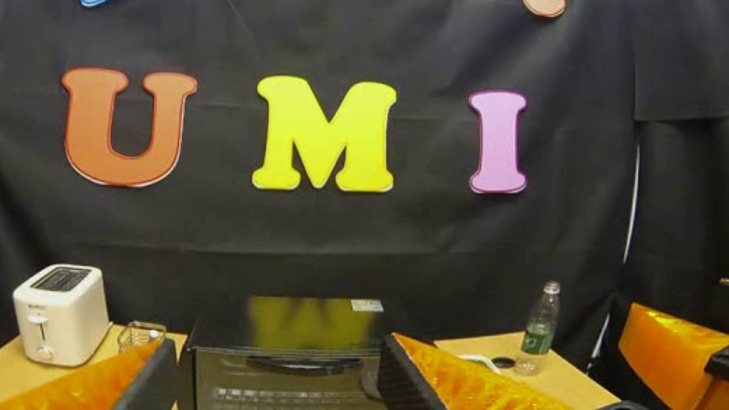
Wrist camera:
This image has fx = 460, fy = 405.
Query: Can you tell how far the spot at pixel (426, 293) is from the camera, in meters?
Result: 1.020
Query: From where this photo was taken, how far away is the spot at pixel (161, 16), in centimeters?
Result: 84.1
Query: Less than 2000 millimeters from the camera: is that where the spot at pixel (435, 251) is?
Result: Yes.
